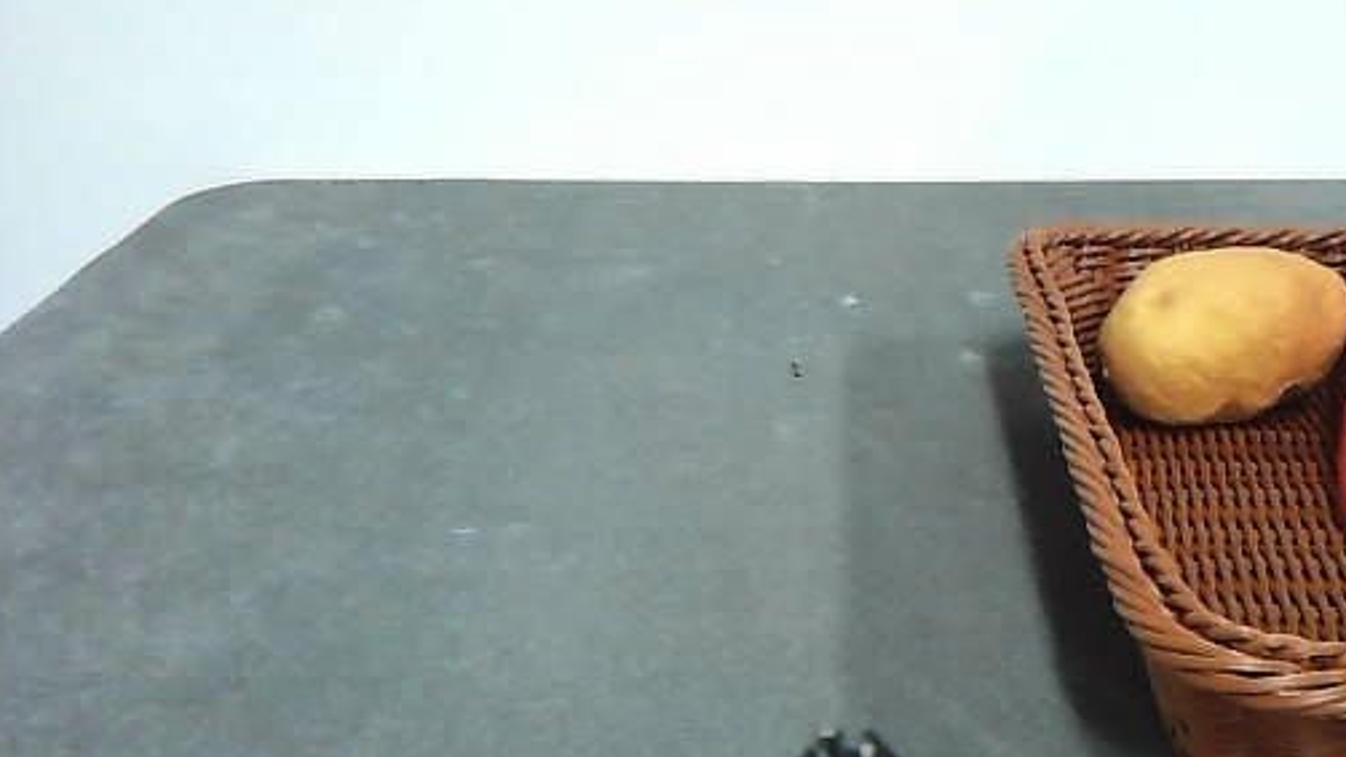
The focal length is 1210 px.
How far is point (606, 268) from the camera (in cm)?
59.4
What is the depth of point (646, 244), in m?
0.63
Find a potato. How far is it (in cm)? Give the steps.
Pixel: (1218, 333)
Edge pixels: (1219, 250), (1231, 418)
Size in the image = √((1231 - 1219)² + (418 - 250)²) = 168 px
Physical size ≈ 5.9 cm
Distance from the camera = focal length · physical size / size in the image = 1210 · 5.9 / 168 = 42.5 cm
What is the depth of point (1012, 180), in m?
0.74
